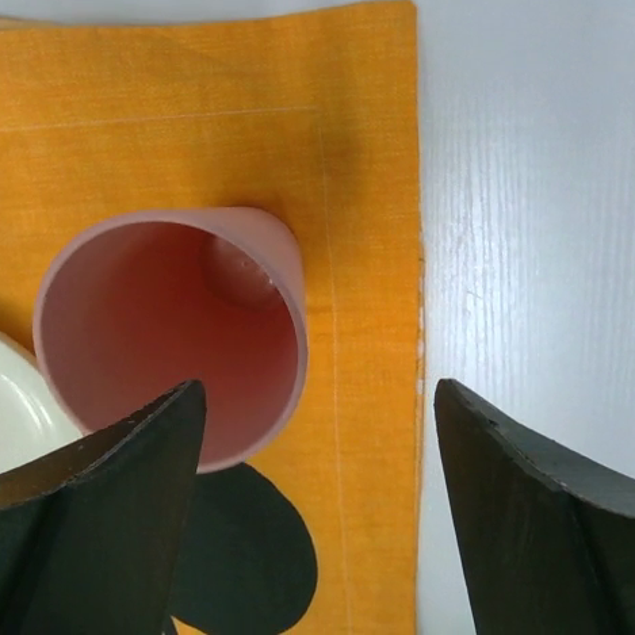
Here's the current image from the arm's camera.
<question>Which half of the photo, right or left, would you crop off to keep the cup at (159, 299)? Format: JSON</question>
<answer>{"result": "right"}</answer>
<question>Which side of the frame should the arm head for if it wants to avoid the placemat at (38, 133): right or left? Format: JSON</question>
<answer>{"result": "right"}</answer>
